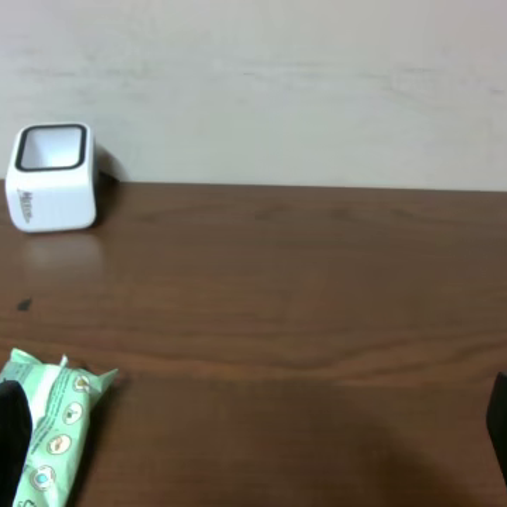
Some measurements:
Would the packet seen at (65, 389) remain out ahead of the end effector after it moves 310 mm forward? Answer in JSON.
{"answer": false}
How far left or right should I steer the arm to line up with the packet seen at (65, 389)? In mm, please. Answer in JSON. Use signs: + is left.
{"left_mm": 112}
